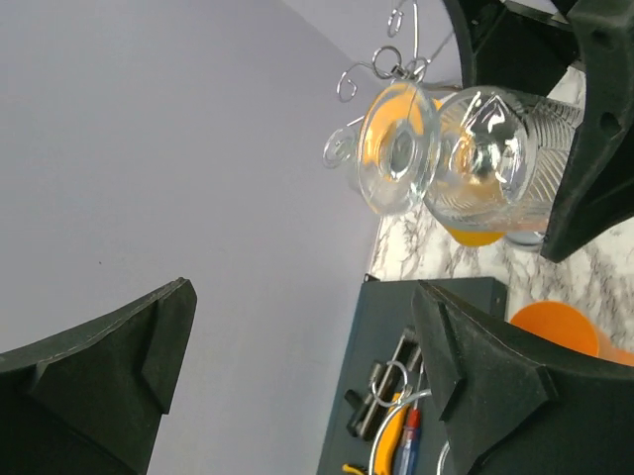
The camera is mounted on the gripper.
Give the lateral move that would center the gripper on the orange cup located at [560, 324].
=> 9.9 inches right, roughly.
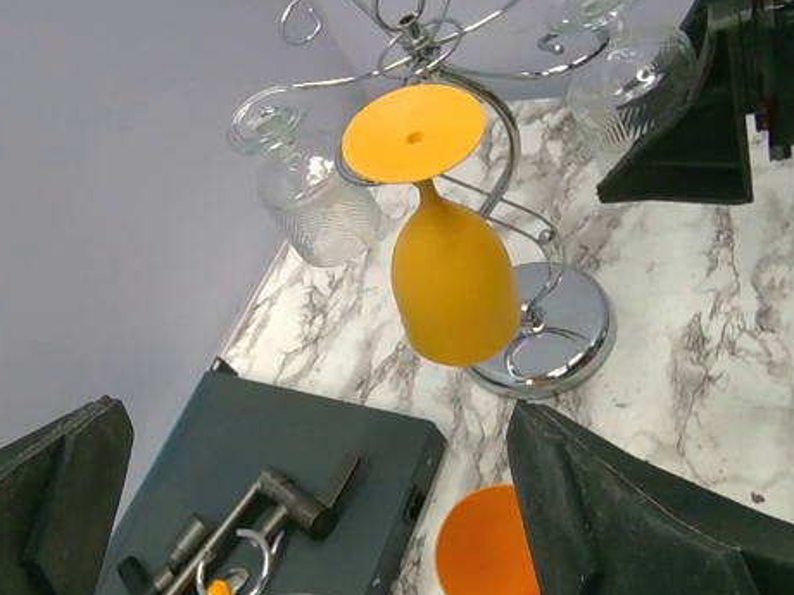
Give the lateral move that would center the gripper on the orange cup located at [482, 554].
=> 3.7 inches right, roughly.
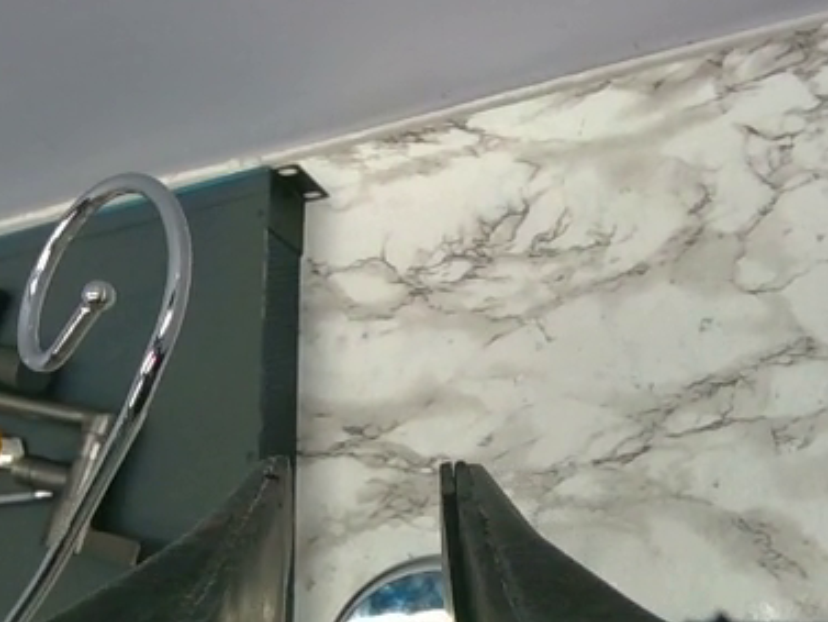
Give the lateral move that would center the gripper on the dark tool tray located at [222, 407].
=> 4.1 inches left, roughly.
